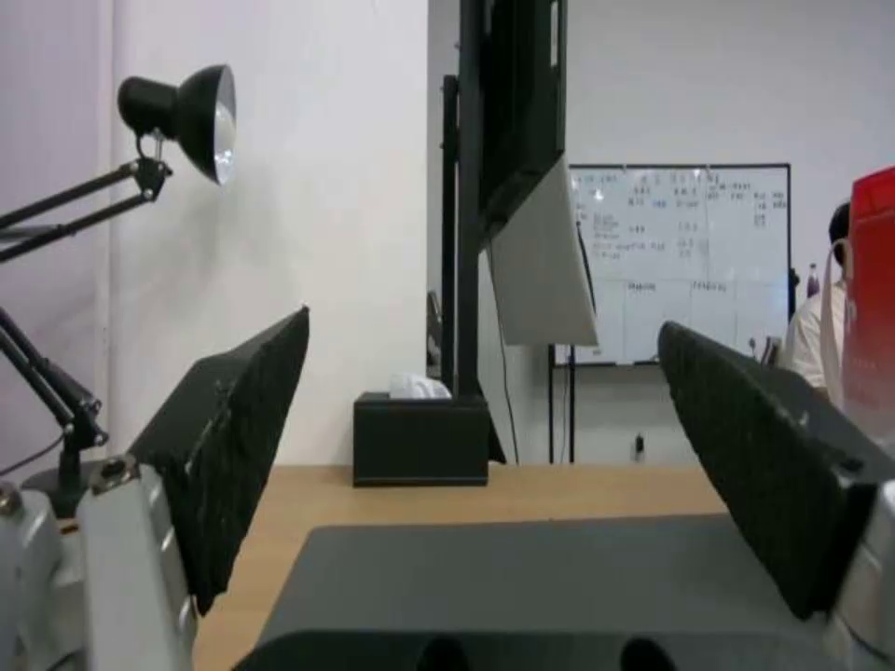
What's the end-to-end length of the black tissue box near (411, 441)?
19.6 centimeters

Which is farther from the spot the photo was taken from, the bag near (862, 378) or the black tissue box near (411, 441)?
The black tissue box

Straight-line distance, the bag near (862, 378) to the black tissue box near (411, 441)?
50.1 centimeters

